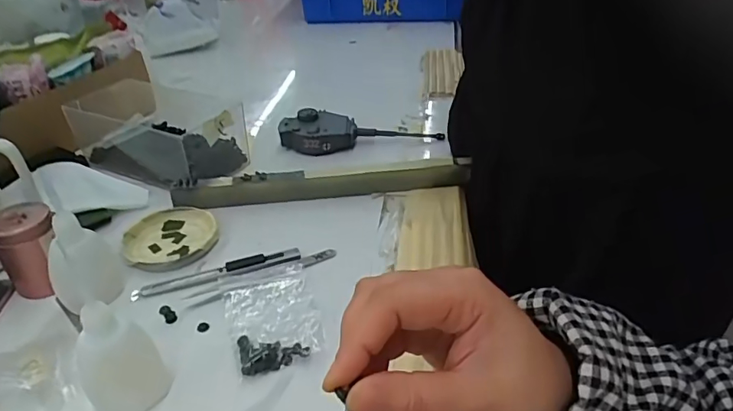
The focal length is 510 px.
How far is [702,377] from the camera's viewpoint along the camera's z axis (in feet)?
0.99

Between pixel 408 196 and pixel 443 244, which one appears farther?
pixel 408 196

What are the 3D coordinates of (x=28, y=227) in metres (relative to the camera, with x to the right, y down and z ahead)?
(-0.249, 0.016, 0.376)

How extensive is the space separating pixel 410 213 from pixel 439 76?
33.5cm

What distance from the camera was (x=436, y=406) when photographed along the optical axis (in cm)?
20.9

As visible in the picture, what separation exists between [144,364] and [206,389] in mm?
48

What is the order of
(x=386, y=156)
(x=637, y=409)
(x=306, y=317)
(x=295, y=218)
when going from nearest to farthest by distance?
1. (x=637, y=409)
2. (x=306, y=317)
3. (x=295, y=218)
4. (x=386, y=156)

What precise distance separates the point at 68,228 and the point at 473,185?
0.35 metres

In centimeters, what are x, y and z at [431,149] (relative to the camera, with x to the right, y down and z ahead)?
(7.6, -6.6, 59.6)

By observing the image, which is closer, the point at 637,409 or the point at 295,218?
the point at 637,409

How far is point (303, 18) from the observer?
1.06 m

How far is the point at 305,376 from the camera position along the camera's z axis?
33.2 cm

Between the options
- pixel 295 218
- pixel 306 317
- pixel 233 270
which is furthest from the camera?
pixel 295 218

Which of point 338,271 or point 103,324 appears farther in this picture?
point 338,271

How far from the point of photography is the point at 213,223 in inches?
18.52

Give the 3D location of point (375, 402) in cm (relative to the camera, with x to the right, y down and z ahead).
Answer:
(0.4, 8.0, 20.7)

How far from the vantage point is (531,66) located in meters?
0.52

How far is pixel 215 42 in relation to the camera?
94.4 cm

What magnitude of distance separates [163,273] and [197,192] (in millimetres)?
92

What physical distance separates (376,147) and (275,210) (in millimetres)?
166

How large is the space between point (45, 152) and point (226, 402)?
0.41 m

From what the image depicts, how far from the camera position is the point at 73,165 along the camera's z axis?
542 mm

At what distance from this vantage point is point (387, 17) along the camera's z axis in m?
1.02
